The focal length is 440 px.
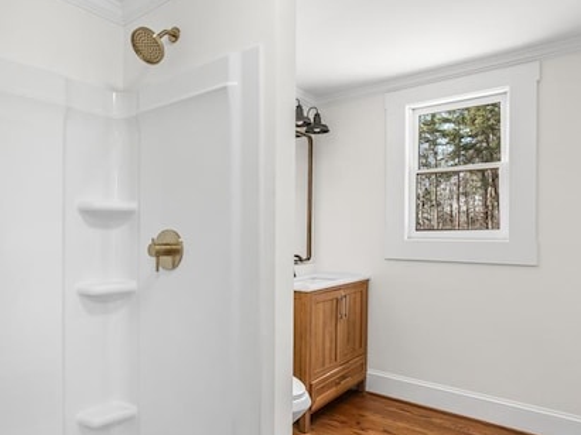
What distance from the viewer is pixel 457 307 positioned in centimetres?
306

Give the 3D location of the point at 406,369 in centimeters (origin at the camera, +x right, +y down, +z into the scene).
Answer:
(80, 108, 321)

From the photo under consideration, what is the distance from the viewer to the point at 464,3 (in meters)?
2.26

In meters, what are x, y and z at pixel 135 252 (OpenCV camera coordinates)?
(-0.71, 0.16, 1.92)

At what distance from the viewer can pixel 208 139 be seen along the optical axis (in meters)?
1.66

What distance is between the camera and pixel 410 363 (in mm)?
3191

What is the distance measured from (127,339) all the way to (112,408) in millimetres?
308

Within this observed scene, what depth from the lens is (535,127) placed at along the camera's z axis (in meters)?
2.87

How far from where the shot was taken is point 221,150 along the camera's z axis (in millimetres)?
1623

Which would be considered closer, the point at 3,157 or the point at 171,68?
the point at 3,157

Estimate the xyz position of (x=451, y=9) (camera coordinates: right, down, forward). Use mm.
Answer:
(757, -1001, 2318)

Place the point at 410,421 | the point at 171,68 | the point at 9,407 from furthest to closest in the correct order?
the point at 410,421 → the point at 171,68 → the point at 9,407

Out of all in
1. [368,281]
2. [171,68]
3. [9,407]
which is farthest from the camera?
[368,281]

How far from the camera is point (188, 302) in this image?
5.61 feet

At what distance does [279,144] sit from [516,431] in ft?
7.96

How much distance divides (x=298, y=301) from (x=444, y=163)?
1.47 m

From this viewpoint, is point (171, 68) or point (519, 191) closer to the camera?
point (171, 68)

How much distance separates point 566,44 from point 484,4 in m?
0.80

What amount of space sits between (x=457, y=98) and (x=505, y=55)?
0.35 meters

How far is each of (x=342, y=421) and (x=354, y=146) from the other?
1970 millimetres

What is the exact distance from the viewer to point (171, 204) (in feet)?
5.82

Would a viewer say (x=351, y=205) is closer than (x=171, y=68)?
No

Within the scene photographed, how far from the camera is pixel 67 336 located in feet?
5.58
